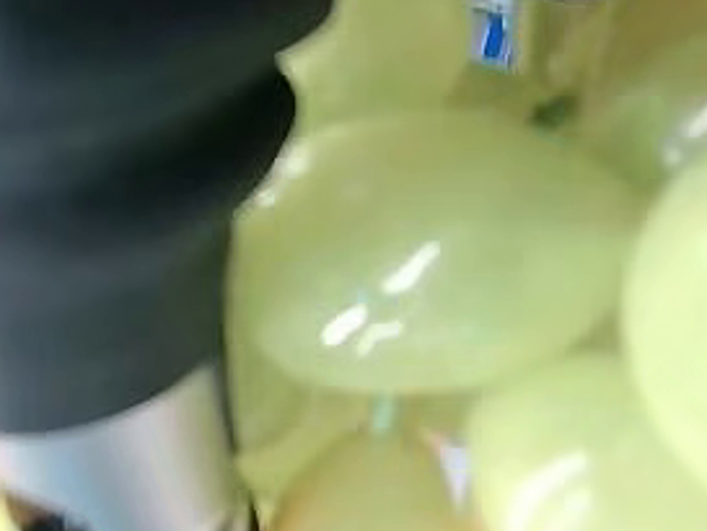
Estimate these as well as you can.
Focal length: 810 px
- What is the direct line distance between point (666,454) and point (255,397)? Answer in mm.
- 44 mm.
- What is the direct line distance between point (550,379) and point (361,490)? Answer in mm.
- 31 mm.
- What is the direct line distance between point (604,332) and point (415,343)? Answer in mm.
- 20 mm.
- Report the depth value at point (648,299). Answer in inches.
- 2.7 in.
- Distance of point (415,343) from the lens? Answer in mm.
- 79 mm.
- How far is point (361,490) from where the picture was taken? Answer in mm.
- 99 mm.
